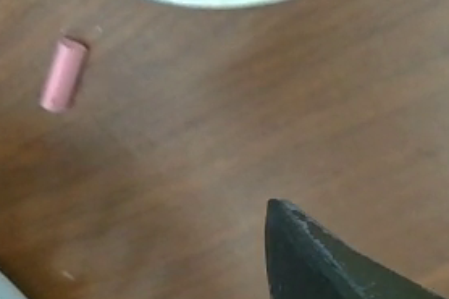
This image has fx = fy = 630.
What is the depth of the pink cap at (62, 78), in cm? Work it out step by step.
Real size ~ 3.3 cm
Edge pixels: (52, 112), (74, 41)
Apparent size = sqrt((74 - 52)**2 + (112 - 41)**2) = 74 px
Depth = focal length * real size / apparent size = 630 * 3.3 / 74 = 28.1 cm
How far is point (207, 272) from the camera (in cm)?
28.4
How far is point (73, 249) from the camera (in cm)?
29.8
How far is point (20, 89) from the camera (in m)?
0.286
